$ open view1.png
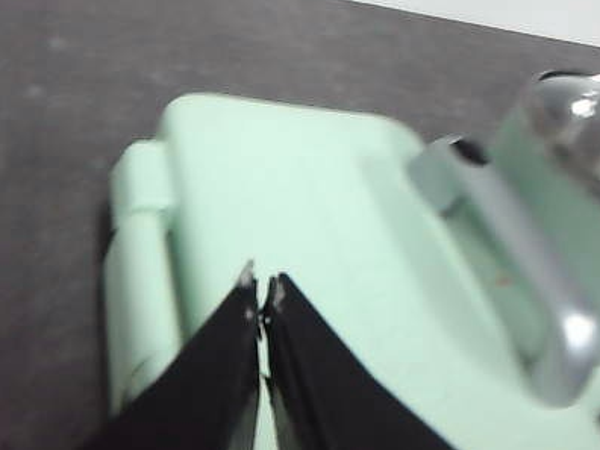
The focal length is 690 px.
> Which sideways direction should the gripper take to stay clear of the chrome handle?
left
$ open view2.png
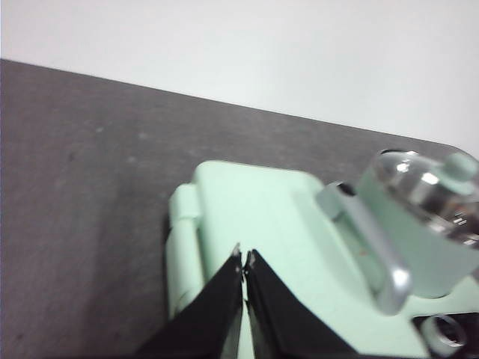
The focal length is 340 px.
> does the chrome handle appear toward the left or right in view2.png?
right
